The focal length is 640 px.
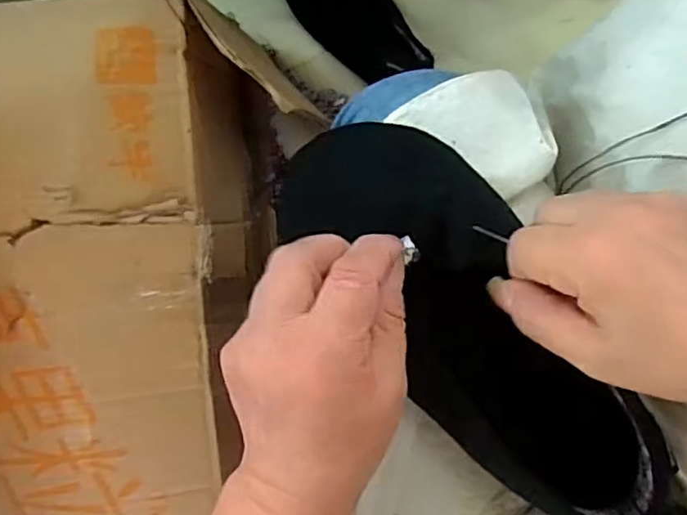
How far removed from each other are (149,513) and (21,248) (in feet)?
0.80

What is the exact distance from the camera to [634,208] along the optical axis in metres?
0.26

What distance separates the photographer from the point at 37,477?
0.56 metres

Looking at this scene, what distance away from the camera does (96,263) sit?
21.28 inches

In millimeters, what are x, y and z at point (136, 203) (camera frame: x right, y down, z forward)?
(-172, -46, 547)

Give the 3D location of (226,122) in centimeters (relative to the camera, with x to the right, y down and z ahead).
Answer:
(-11.7, -13.6, 64.7)

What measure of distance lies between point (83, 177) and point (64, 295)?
0.319ft

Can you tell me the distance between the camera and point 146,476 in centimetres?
55.3

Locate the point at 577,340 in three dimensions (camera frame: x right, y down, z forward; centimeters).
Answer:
(9.9, 3.5, 27.0)

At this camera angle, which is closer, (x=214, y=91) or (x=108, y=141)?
(x=108, y=141)

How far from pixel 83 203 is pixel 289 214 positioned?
0.28 meters

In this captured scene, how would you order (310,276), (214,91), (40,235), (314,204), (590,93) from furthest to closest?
(214,91)
(40,235)
(590,93)
(314,204)
(310,276)

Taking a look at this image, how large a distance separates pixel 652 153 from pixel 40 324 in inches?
18.74

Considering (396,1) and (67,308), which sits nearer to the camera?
(67,308)

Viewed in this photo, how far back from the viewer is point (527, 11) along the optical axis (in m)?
0.75

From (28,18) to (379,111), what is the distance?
14.14 inches

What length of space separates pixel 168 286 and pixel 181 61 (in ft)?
0.63

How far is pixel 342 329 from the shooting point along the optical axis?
25.8 centimetres

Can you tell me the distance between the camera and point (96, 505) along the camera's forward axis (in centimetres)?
55.6

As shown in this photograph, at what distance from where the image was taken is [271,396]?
260 mm

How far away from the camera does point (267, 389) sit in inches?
10.28

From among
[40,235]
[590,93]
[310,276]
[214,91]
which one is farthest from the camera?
[214,91]

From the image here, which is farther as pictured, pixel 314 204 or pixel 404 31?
pixel 404 31
